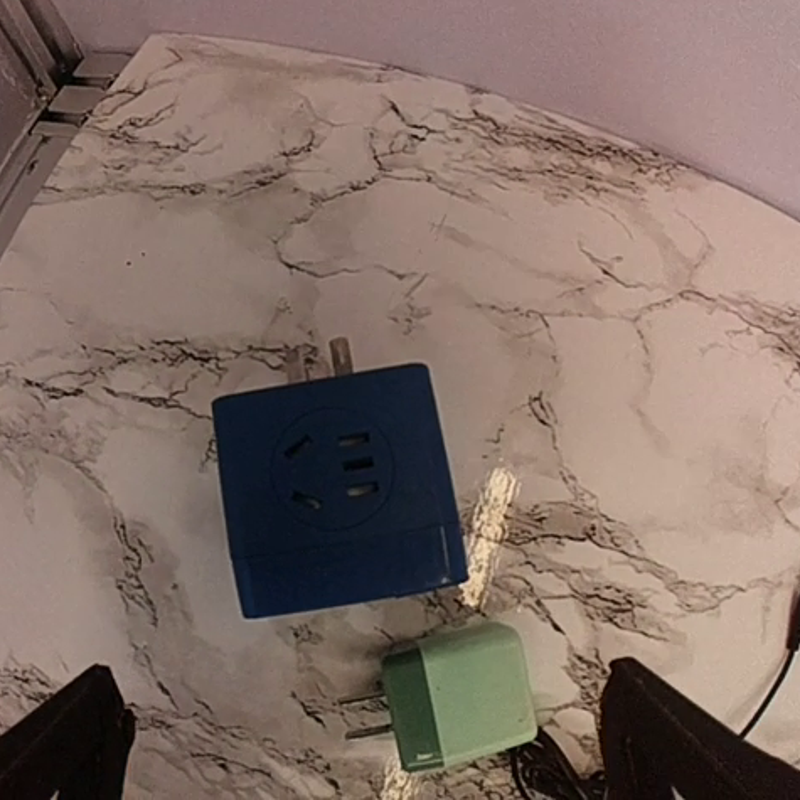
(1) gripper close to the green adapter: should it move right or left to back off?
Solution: Left.
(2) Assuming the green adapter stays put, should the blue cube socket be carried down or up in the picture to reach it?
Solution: Down.
